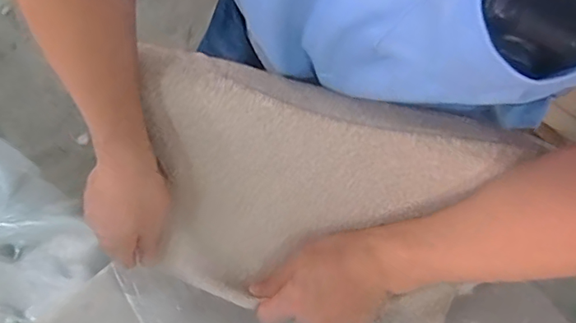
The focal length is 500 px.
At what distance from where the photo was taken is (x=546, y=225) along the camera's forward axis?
0.342 m

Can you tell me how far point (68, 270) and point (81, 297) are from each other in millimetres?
251

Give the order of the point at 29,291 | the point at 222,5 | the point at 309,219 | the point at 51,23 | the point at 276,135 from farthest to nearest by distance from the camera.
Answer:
the point at 29,291 > the point at 222,5 > the point at 309,219 > the point at 276,135 > the point at 51,23

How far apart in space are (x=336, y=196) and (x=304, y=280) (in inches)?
3.35

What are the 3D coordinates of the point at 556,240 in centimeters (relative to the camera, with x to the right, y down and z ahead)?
(17.8, 5.2, 33.5)

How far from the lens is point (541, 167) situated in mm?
364

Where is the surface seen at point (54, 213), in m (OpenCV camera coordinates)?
(-0.416, 0.092, 0.887)

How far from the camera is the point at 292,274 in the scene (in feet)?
1.573

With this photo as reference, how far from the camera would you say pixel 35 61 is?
56.46 inches

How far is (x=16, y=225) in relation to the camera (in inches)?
33.25

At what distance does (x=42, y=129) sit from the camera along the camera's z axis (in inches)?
54.01

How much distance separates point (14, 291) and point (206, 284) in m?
0.396

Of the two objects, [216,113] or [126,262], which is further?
[126,262]

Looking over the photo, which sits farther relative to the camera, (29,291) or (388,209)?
(29,291)

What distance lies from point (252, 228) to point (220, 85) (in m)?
0.161

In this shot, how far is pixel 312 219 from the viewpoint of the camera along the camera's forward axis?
0.480 meters

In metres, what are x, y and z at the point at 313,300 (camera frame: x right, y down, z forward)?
(0.024, 0.126, 0.455)

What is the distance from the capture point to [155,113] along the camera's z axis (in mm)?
446

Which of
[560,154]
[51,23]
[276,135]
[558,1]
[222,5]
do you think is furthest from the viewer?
[222,5]

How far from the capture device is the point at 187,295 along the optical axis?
0.547 meters

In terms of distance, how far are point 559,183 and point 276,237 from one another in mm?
255

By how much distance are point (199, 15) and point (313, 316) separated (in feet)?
4.000

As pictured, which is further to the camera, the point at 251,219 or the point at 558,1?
the point at 251,219
